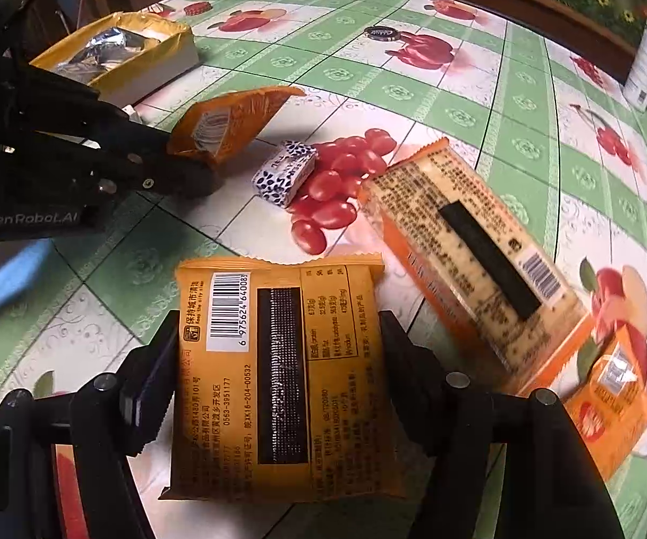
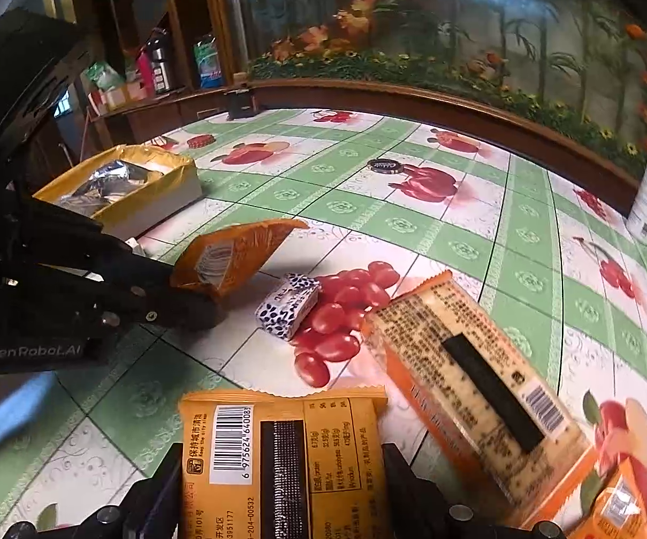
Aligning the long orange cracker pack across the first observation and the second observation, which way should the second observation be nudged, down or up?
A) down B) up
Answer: B
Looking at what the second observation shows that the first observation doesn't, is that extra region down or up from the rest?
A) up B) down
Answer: A
